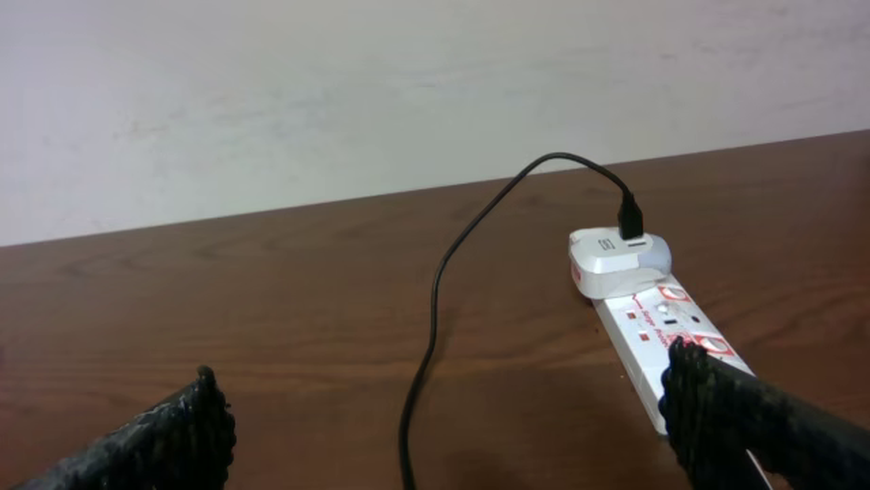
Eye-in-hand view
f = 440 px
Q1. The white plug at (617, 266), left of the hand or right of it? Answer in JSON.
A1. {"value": "right"}

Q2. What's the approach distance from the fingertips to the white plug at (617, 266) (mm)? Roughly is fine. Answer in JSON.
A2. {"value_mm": 214}

